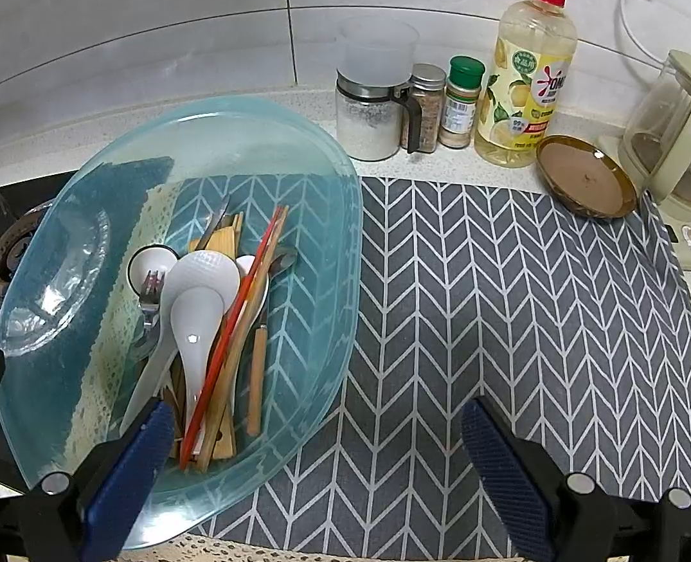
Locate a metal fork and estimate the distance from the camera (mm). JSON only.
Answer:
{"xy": [149, 289], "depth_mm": 315}

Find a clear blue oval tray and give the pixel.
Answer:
(308, 191)

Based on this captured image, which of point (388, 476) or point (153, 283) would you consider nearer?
point (388, 476)

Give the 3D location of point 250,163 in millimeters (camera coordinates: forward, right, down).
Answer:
(422, -105, -133)

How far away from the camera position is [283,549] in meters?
0.230

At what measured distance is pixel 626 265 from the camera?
36.8 centimetres

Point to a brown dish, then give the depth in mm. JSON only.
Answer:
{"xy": [588, 175], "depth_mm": 430}

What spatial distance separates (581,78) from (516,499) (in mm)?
547

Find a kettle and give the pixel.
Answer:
(688, 140)

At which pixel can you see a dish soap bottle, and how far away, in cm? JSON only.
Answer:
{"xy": [527, 76], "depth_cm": 33.7}

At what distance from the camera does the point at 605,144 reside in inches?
17.40

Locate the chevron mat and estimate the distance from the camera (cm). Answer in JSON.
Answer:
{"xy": [533, 320], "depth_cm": 33.2}

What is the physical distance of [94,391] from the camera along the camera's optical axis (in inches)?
10.96

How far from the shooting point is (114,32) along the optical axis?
0.361 meters

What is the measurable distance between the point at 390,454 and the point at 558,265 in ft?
0.831

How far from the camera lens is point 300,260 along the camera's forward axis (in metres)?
0.364

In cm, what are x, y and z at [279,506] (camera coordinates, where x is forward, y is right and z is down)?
(24.8, -4.5, 16.2)

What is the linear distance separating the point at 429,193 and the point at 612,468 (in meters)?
0.328

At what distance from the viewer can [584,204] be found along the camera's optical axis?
14.43 inches

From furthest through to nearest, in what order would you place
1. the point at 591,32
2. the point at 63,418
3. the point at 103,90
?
1. the point at 103,90
2. the point at 591,32
3. the point at 63,418

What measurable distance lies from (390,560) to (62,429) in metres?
0.279

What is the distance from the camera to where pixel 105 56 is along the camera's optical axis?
0.387 meters

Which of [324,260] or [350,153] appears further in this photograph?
[350,153]
